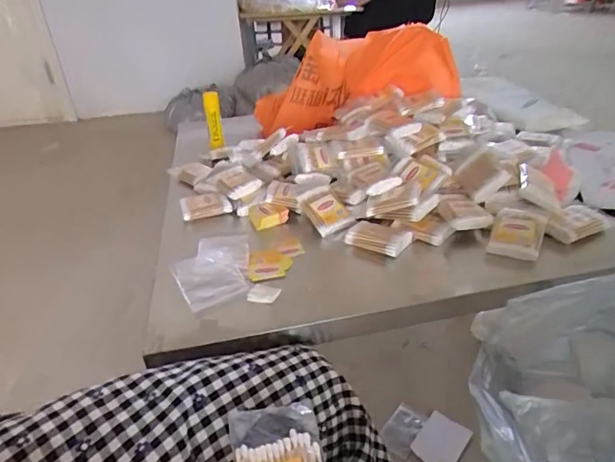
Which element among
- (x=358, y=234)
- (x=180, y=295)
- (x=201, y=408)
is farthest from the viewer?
(x=358, y=234)

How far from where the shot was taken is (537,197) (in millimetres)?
609

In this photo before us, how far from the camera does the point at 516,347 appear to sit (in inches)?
15.71

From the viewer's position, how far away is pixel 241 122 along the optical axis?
3.658ft

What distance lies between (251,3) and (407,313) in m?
2.471

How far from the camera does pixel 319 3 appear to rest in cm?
234.6

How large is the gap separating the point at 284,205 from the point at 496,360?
14.43 inches

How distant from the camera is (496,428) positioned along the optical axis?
11.75 inches

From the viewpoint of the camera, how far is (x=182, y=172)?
813mm

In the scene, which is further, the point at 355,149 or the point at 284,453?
the point at 355,149

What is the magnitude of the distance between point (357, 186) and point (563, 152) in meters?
0.419

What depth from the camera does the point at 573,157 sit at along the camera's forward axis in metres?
0.794

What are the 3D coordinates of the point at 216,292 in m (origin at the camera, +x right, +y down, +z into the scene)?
(-0.105, 0.070, 0.526)

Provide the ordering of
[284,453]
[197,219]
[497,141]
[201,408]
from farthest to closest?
[497,141] > [197,219] > [201,408] > [284,453]

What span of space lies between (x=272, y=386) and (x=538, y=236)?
0.372 meters

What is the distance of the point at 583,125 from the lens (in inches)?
35.36

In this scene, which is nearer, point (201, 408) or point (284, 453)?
point (284, 453)

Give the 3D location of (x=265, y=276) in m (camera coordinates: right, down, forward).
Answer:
(-0.051, 0.055, 0.549)

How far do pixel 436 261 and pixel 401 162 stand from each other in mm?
181

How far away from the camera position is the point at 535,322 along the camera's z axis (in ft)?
1.330

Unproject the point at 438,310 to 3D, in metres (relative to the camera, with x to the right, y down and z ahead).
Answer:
(0.143, 0.087, 0.496)

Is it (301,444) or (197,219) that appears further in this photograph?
(197,219)

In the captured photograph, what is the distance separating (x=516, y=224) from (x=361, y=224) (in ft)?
0.644
